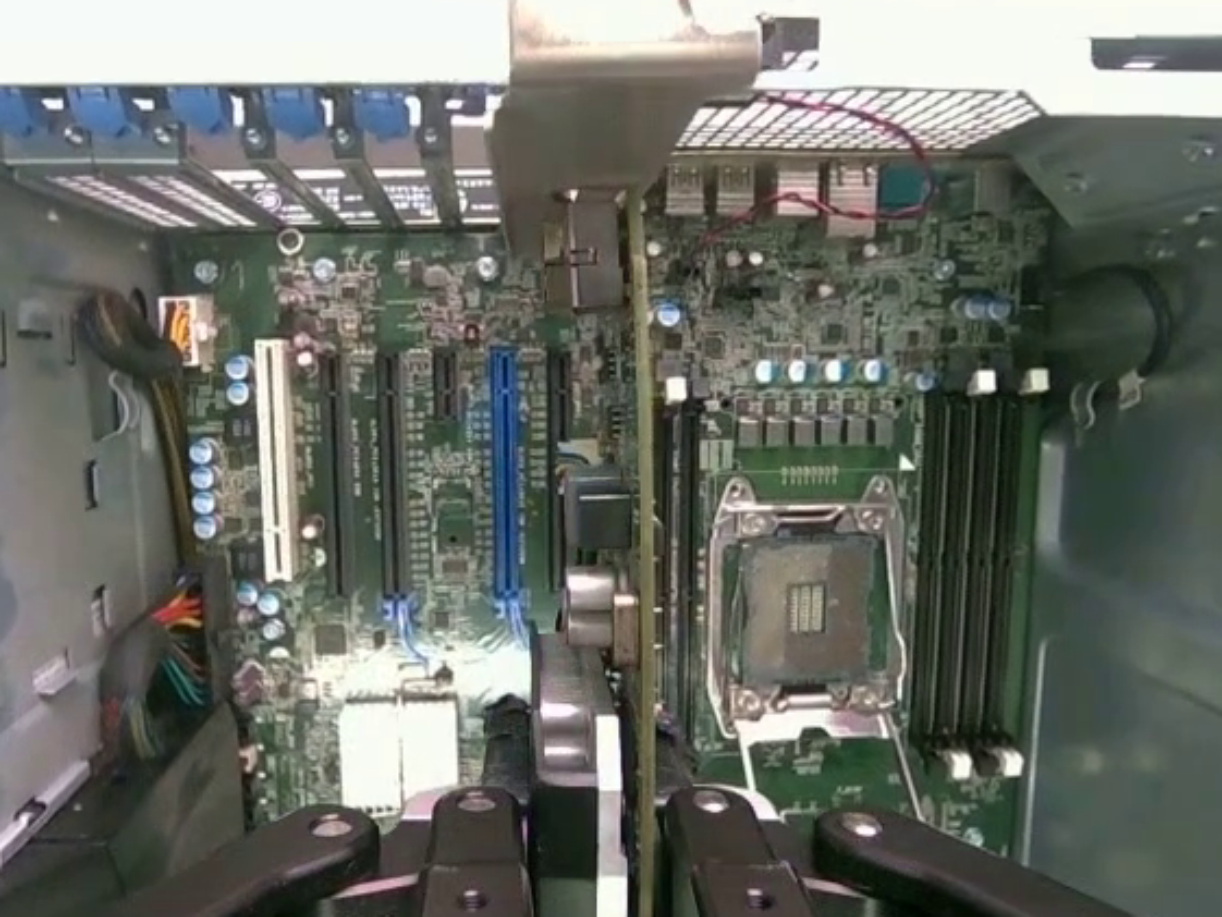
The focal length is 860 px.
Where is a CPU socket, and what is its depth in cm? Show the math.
Position in the image: (804, 578)
Edge pixels: (805, 504), (805, 728)
Size in the image = 728 - 504 = 224 px
True size ≈ 8.6 cm
Distance = focal length * true size / size in the image = 860 * 8.6 / 224 = 33.0 cm
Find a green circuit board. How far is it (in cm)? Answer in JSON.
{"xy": [388, 323], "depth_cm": 31.0}
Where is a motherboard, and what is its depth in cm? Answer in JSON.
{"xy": [401, 414], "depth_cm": 31.3}
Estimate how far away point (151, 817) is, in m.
0.234
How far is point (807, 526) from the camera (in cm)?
32.6
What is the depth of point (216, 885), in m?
0.087
